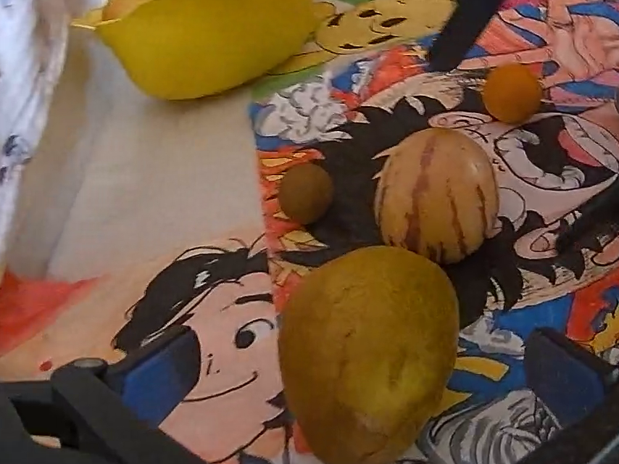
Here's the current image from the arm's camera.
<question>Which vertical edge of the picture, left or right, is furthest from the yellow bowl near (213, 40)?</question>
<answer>right</answer>
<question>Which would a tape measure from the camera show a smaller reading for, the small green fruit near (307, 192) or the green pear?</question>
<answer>the green pear</answer>
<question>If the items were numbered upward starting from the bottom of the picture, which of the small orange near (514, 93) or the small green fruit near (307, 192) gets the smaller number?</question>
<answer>the small green fruit</answer>
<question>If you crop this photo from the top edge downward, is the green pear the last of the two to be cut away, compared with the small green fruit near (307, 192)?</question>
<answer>yes</answer>
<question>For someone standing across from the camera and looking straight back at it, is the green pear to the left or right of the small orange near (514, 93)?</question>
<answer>right</answer>
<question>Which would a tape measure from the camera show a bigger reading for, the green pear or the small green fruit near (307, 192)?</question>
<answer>the small green fruit</answer>
